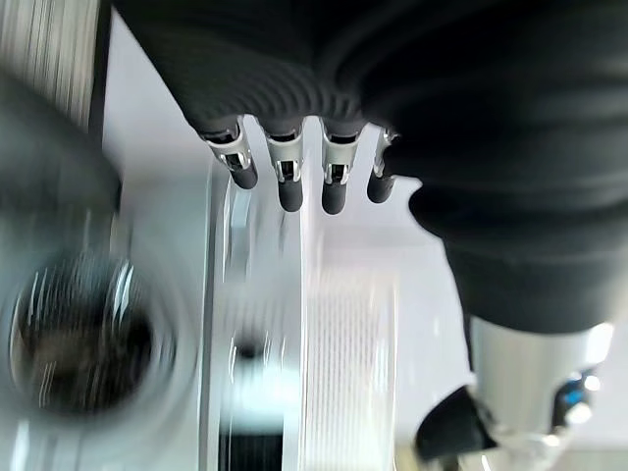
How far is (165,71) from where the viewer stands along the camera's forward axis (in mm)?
67

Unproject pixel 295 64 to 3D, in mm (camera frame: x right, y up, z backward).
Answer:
(-5, 37, -59)

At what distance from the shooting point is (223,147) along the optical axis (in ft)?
0.408

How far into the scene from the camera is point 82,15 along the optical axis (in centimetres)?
77.2

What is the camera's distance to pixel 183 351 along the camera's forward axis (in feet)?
1.335

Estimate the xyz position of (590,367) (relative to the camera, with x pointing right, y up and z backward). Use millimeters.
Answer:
(89, -38, -101)

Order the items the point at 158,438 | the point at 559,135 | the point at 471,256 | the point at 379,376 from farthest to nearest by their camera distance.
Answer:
the point at 379,376, the point at 158,438, the point at 471,256, the point at 559,135

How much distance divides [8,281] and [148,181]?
0.258m

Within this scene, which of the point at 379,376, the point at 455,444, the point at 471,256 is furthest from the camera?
the point at 379,376

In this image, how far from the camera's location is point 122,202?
1.402ft

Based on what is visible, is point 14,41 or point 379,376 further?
point 14,41

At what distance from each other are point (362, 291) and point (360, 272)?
0.114ft

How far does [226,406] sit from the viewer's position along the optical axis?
1.316ft

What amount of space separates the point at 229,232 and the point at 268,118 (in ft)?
1.172

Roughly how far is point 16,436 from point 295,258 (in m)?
0.469

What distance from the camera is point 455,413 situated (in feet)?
0.570

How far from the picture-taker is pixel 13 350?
45.1cm

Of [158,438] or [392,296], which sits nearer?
[158,438]

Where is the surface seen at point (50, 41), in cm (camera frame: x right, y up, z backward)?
(-62.9, 49.3, -69.9)

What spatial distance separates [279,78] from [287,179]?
12.7cm

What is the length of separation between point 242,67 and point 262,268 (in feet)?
1.201

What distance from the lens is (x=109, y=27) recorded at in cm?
85.0
